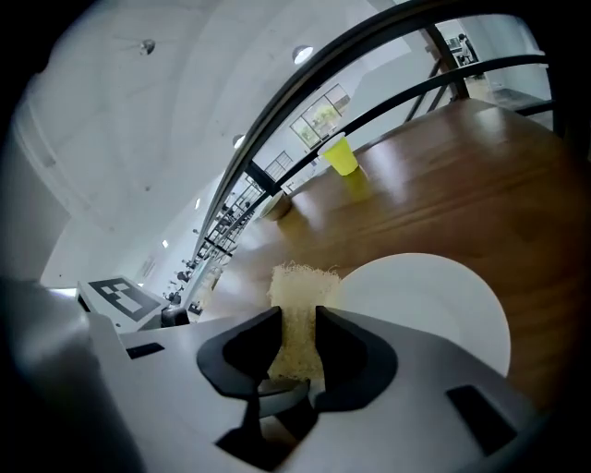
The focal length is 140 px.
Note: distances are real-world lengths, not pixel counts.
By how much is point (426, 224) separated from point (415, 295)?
0.07 meters

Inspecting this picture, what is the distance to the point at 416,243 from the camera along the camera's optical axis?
0.360ft

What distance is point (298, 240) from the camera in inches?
10.76

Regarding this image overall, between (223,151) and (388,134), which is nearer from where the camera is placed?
(388,134)

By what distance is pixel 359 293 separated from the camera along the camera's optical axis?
125mm

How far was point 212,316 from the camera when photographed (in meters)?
0.37

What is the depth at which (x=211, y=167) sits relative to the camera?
12.964 ft

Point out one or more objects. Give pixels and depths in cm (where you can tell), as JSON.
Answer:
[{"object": "sponge", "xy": [301, 292], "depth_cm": 11.0}, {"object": "plate", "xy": [425, 310]}]

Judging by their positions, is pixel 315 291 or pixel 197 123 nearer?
pixel 315 291

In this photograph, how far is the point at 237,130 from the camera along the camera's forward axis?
3812 mm

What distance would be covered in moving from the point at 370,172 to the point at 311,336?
27.6cm

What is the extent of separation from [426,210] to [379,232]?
0.189 feet

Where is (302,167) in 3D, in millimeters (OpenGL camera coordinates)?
(17, 299, -554)

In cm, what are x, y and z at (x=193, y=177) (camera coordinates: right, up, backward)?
(-333.1, 192.5, -362.7)

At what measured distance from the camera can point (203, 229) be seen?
1.34 m

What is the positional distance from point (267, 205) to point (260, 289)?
1.067ft

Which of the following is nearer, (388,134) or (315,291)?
(315,291)

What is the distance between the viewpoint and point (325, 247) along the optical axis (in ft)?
0.67
